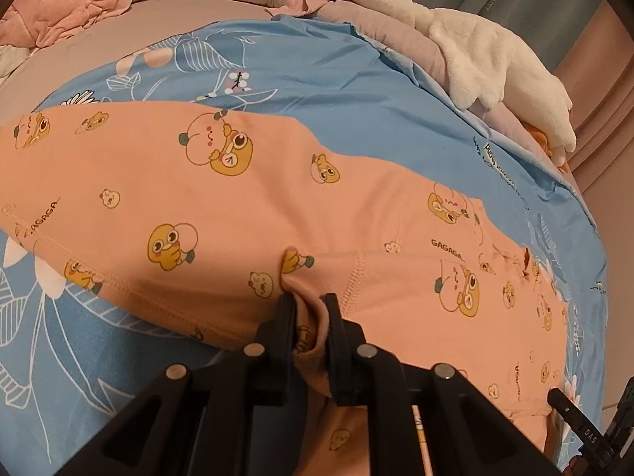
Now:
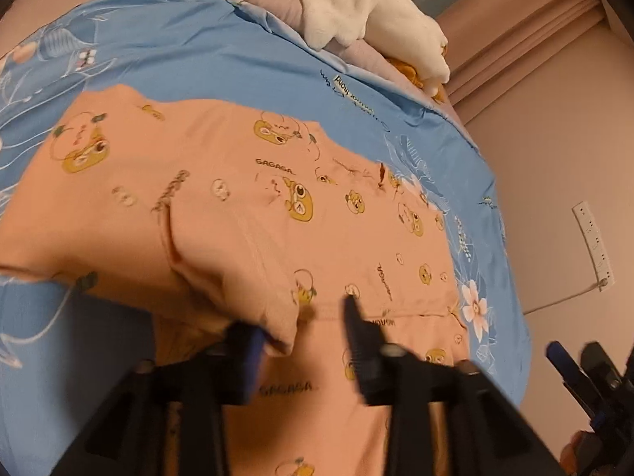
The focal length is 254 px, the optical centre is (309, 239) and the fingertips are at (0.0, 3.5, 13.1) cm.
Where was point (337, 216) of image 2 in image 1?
[494, 311]
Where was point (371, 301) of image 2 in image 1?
[505, 402]
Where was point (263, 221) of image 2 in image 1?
[440, 315]
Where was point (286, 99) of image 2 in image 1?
[450, 169]
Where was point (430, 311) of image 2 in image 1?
[540, 411]
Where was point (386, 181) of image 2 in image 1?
[529, 269]
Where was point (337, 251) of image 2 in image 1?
[491, 350]
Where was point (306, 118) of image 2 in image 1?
[470, 194]
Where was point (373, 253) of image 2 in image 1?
[515, 350]
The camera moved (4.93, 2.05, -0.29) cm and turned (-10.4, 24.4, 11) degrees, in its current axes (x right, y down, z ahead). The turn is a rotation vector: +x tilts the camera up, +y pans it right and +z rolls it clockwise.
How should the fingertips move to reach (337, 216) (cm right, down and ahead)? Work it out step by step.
In image 1: (494, 311)
Lens distortion: too large to triangulate
Estimated depth ≈ 20.7 cm
Right of the camera = (x - centre x) × depth / focal length = (337 - 309) × 20.7 / 254 = 2.3 cm
Down from the camera = (y - centre y) × depth / focal length = (216 - 239) × 20.7 / 254 = -1.9 cm
Offset = (right, down, depth) - fingertips = (2.3, -1.9, 20.7) - (0.0, 3.5, 13.1) = (2.3, -5.4, 7.6) cm
Would the fingertips close on that exact spot? no
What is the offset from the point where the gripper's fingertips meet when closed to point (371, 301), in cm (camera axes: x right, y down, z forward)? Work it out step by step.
In image 1: (505, 402)
Lens distortion: too large to triangulate
Estimated depth ≈ 19.1 cm
Right of the camera ≈ 4.9 cm
Down from the camera ≈ 4.9 cm
Offset = (right, down, depth) - fingertips = (4.9, 4.9, 19.1) - (0.0, 3.5, 13.1) = (4.9, 1.4, 6.0) cm
Would the fingertips close on that exact spot? no
